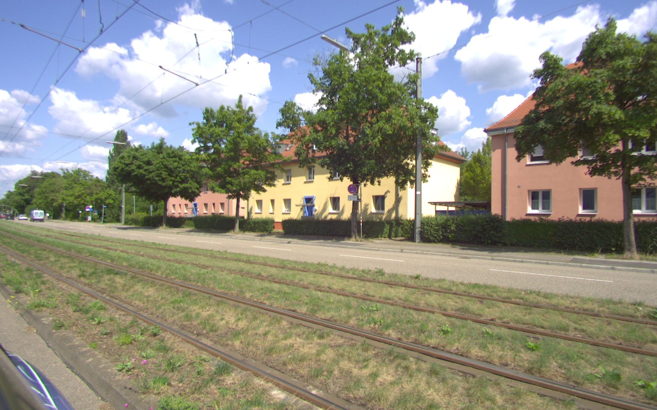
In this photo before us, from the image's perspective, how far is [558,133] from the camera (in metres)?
14.8

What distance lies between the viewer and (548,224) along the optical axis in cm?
1707

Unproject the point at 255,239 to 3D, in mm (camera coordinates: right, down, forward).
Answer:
(-5633, 2596, 27209)

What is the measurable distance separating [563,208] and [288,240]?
1701 centimetres

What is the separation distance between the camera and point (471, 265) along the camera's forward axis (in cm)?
1269

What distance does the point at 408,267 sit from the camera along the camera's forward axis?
37.6 feet

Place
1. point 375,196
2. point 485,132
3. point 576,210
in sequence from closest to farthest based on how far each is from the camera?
point 576,210
point 485,132
point 375,196

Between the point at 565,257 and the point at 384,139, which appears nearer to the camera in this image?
the point at 565,257

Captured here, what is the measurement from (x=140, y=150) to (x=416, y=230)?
34.5 metres

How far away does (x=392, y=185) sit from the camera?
1061 inches

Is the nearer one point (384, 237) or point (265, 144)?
point (384, 237)

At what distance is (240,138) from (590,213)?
24.3 meters

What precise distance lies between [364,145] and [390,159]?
564 cm

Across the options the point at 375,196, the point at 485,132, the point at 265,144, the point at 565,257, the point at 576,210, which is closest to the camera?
the point at 565,257

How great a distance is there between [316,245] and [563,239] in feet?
41.4

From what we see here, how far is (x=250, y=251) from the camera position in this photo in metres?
17.0

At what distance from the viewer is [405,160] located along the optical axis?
21.5m

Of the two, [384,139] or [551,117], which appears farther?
[384,139]

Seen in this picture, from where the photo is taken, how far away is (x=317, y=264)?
11544mm

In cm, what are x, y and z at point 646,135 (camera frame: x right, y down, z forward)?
(1113, -237, 1266)

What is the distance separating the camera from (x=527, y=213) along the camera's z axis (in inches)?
826

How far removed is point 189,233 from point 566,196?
33192 millimetres

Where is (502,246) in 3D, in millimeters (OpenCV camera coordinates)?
(8794, 2070, 18128)
